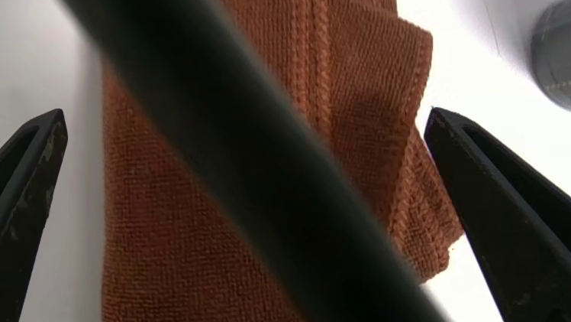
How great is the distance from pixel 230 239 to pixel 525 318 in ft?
0.219

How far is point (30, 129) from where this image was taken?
100mm

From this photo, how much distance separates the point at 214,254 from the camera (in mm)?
130

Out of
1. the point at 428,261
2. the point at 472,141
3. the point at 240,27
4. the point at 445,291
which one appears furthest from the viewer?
the point at 445,291

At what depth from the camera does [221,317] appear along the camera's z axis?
0.130m

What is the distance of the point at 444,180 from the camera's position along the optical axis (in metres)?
0.123

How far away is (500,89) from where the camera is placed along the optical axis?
0.206 meters

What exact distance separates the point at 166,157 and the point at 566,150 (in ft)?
0.539

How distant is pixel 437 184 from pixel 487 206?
5.5cm

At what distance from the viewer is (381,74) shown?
148mm

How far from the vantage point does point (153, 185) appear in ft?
0.424

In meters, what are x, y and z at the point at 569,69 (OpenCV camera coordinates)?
(0.103, -0.034, 0.196)

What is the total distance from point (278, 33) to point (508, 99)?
0.112 m

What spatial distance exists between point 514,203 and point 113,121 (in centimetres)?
9.7

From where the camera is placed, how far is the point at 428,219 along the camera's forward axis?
15.7 cm

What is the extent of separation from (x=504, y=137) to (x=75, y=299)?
169 mm

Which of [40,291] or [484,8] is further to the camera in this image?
[484,8]

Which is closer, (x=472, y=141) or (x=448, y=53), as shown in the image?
(x=472, y=141)

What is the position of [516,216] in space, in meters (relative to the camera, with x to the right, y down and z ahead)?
(0.041, 0.010, 0.096)

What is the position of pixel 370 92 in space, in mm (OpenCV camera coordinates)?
(24, -20, 147)

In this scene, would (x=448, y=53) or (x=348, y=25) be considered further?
(x=448, y=53)

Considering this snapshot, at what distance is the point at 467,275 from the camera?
195mm

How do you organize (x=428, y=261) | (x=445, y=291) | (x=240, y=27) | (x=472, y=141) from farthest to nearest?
(x=445, y=291)
(x=428, y=261)
(x=240, y=27)
(x=472, y=141)
